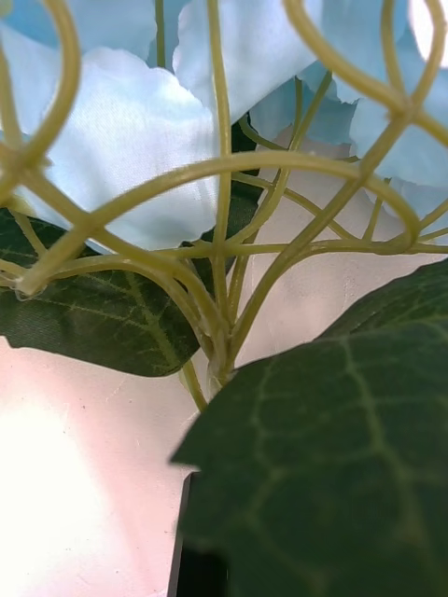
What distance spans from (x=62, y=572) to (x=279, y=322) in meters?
0.12

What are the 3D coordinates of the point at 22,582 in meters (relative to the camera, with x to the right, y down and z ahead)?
(-0.075, 0.108, 0.138)

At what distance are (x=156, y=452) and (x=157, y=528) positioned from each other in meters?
0.03

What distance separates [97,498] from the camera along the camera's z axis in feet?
0.41

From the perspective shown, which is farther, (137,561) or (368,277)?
(137,561)

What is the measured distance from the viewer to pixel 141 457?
120mm

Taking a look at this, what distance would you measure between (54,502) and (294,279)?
11.5 cm

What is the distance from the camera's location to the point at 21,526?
0.440 ft

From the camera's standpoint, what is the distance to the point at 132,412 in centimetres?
11.9

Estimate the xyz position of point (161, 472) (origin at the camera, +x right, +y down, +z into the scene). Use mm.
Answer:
(-19, 57, 120)

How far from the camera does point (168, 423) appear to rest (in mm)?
117

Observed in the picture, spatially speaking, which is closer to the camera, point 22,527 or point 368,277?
point 368,277

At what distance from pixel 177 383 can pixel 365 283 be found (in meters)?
0.06

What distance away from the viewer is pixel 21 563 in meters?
0.14

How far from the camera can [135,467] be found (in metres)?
0.12

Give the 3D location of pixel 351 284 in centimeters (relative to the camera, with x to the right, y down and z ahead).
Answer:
(3.7, -0.4, 10.3)

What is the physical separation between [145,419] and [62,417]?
3.0 cm

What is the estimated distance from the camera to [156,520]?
0.12 m

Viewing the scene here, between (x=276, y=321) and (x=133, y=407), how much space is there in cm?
5.4

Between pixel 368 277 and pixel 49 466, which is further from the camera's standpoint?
pixel 49 466

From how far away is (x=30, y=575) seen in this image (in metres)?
0.14
